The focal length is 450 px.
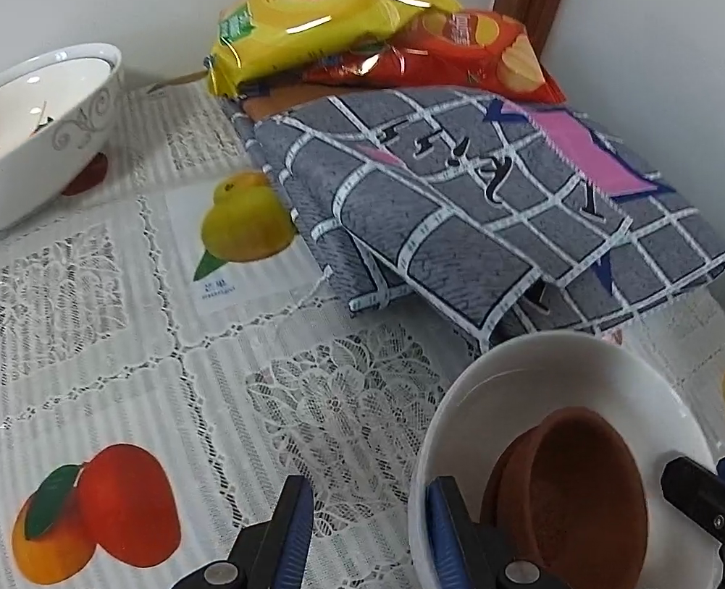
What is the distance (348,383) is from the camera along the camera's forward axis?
18.7cm

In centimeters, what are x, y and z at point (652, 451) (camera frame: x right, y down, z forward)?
(11.4, 5.6, 13.9)

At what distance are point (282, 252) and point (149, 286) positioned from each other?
71mm

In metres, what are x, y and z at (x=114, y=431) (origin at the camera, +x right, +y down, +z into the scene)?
(-0.106, 0.054, 0.161)

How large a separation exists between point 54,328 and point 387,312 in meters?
0.169

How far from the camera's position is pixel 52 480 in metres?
0.143

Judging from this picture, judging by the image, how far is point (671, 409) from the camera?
13.7cm

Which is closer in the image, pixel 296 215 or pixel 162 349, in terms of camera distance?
pixel 162 349

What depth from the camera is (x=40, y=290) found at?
0.197m

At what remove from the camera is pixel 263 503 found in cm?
15.3

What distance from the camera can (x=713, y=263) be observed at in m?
0.218

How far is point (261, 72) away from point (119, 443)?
0.861ft

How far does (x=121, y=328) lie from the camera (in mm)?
192

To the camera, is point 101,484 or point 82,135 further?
point 82,135

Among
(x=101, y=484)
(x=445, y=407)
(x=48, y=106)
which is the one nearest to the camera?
(x=445, y=407)

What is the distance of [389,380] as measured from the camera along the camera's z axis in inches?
7.45

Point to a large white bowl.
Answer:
(8, 148)

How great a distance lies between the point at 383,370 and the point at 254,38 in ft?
0.813
